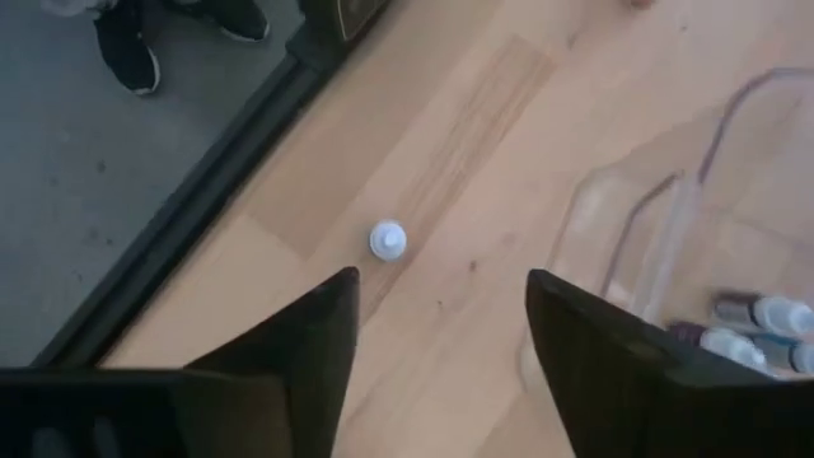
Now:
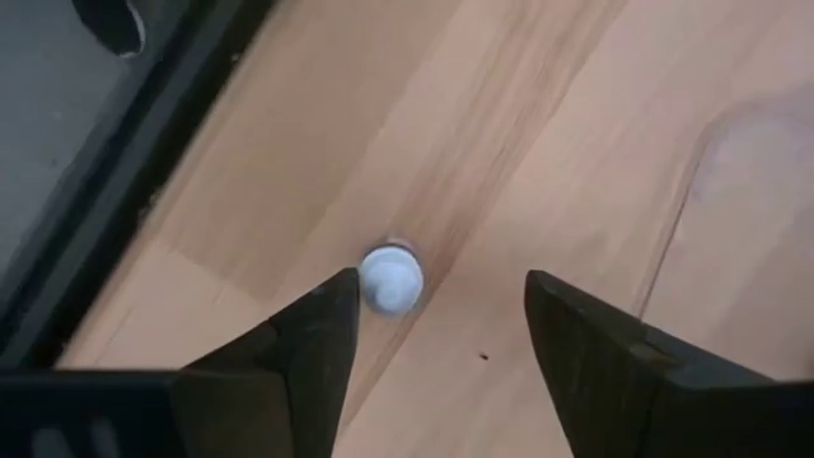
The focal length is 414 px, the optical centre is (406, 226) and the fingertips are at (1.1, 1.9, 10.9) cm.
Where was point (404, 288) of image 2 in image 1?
[396, 245]
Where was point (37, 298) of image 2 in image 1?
[165, 242]
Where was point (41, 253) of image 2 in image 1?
[174, 212]
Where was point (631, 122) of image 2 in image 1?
[534, 170]
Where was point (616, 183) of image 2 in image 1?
[524, 204]
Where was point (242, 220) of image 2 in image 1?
[295, 207]
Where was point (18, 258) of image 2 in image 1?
[158, 214]
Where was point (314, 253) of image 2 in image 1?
[339, 230]
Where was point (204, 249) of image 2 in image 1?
[270, 223]
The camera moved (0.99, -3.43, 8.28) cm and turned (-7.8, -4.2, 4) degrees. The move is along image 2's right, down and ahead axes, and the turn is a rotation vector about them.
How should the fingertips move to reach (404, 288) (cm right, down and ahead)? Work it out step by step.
Match in image 1: (396, 245)
Lens distortion: small
Without the rotation = (396, 245) rotated by (7.8, 4.2, -4) degrees = (426, 188)
Shift in y = 188 - 288 = -100 px
Pixels from centre = 188 - 226 = -38 px
Depth = (focal length * move down - pixels from centre * move ahead) / shift = (414 * (-3.43) - (-38) * 8.28) / (-100) = (-1420.02 - (-314.64)) / (-100) = -1105.38 / (-100) = 11.1 cm
Right of the camera = (x - centre x) * depth / focal length = (404 - 406) * 11.1 / 414 = -0.1 cm
Down from the camera = (y - centre y) * depth / focal length = (288 - 226) * 11.1 / 414 = 1.7 cm
Offset = (right, down, depth) - fingertips = (-0.1, 1.7, 11.1) - (1.1, 1.9, 10.9) = (-1.2, -0.2, 0.2) cm
Would closing now pinch that exact spot? yes
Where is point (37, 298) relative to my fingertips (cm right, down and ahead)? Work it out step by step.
Match in image 1: (165, 242)
Lens distortion: small
Without the rotation = (165, 242) rotated by (7.8, 4.2, -4) degrees = (203, 201)
Shift in x = 203 - 37 = 166 px
Pixels from centre = 203 - 406 = -203 px
Depth = (focal length * move right - pixels from centre * move ahead) / shift = (414 * 0.99 - (-203) * 8.28) / 166 = (409.86 - (-1680.84)) / 166 = 2090.7 / 166 = 12.6 cm
Right of the camera ≈ -11.4 cm
Down from the camera ≈ 2.2 cm
Offset = (right, down, depth) - fingertips = (-11.4, 2.2, 12.6) - (1.1, 1.9, 10.9) = (-12.5, 0.3, 1.7) cm
Would closing now pinch that exact spot? no
